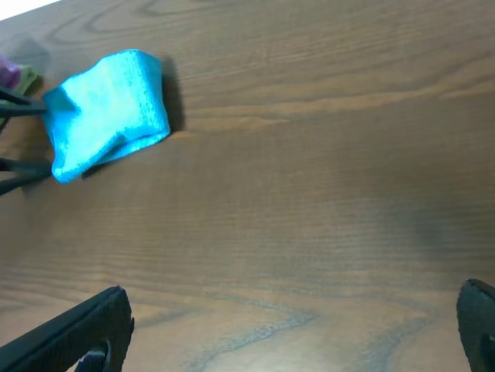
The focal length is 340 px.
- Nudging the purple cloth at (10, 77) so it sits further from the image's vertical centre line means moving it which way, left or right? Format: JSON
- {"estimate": "left"}
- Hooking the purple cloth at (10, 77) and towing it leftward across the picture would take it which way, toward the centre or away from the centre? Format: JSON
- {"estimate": "away from the centre"}
